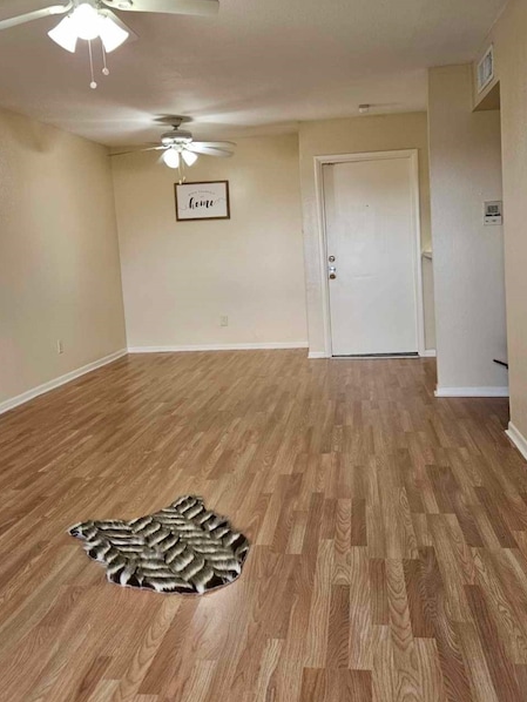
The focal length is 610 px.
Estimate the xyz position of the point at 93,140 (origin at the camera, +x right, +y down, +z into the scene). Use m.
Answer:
(-1.77, -2.20, 6.33)

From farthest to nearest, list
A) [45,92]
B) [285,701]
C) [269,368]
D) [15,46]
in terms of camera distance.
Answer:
1. [269,368]
2. [45,92]
3. [15,46]
4. [285,701]

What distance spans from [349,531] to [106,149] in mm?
5582

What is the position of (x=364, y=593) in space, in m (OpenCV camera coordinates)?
(0.33, 0.80, 2.04)

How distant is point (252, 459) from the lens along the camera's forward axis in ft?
11.1

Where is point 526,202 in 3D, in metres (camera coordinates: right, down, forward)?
(1.25, -0.71, 2.86)

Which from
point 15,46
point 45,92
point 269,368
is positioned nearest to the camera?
point 15,46

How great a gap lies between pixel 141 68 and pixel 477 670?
3696 mm

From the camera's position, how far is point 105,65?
11.6 ft

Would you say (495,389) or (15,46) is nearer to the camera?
(15,46)

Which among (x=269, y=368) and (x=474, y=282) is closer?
(x=474, y=282)

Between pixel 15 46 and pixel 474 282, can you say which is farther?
pixel 474 282

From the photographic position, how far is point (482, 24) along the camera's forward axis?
3.30 m

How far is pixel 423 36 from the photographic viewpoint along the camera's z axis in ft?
11.4

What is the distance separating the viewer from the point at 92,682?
170 centimetres

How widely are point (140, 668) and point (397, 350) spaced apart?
473cm

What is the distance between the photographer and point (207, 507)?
279 centimetres

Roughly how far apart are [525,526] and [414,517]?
43cm

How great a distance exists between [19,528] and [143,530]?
22.5 inches

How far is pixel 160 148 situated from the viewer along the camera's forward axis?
18.3ft

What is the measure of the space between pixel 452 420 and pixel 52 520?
2.40 meters

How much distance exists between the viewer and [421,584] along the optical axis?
208cm

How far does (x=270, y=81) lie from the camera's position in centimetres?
430
